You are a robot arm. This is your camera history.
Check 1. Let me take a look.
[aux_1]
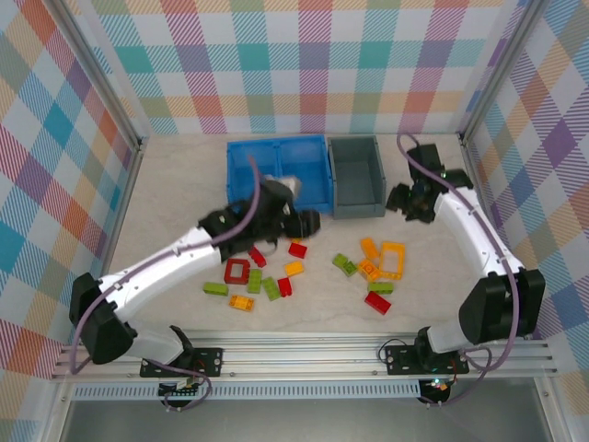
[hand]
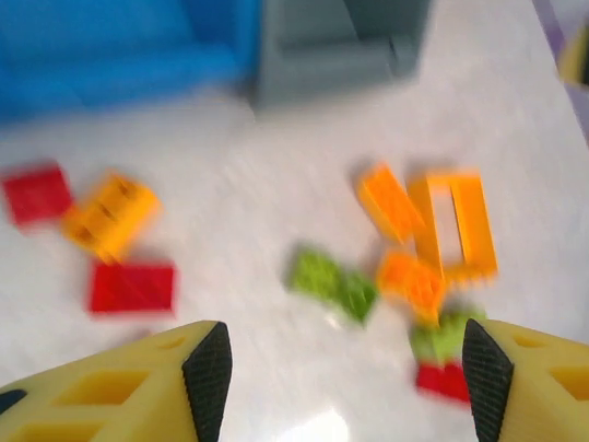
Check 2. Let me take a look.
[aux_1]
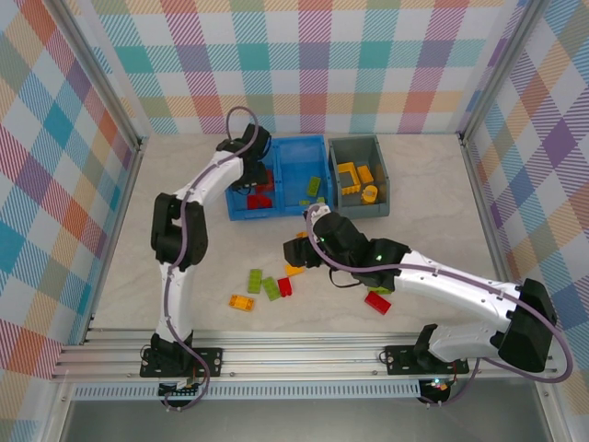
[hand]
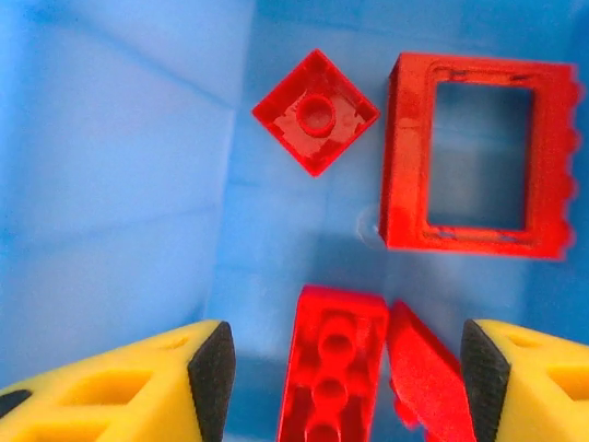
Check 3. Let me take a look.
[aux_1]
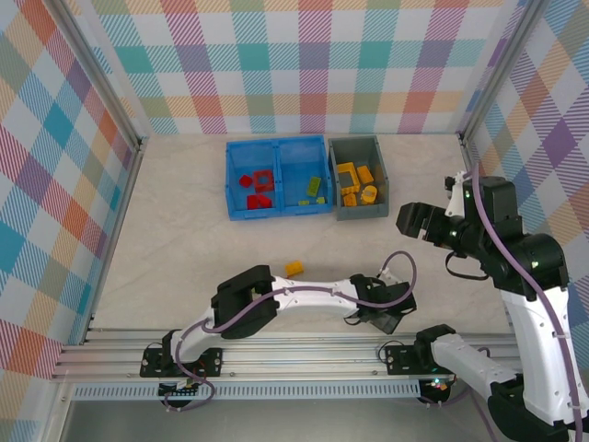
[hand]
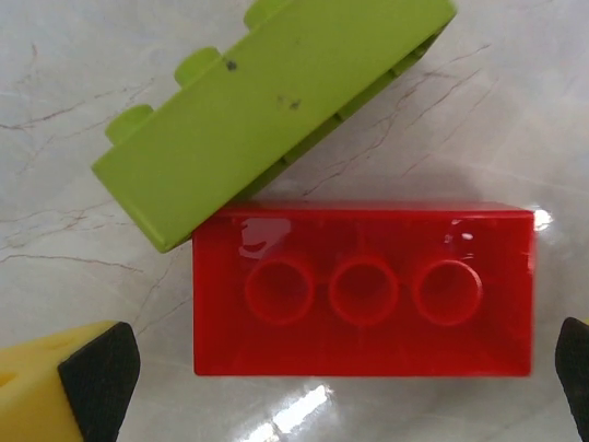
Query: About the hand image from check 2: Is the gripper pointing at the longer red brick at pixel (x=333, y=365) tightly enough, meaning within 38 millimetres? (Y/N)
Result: N
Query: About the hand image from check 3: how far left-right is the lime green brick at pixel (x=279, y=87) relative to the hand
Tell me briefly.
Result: Looks like 11 millimetres left.
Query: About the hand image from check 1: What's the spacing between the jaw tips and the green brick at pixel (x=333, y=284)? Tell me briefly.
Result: My estimate: 234 millimetres.
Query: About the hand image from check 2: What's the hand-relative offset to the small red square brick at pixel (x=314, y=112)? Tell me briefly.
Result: The move is 11 millimetres left, 26 millimetres up and 81 millimetres forward.
